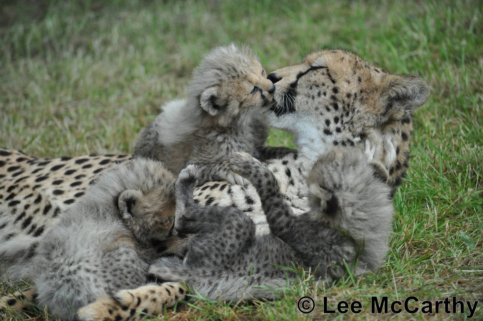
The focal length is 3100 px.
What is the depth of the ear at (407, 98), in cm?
483.0
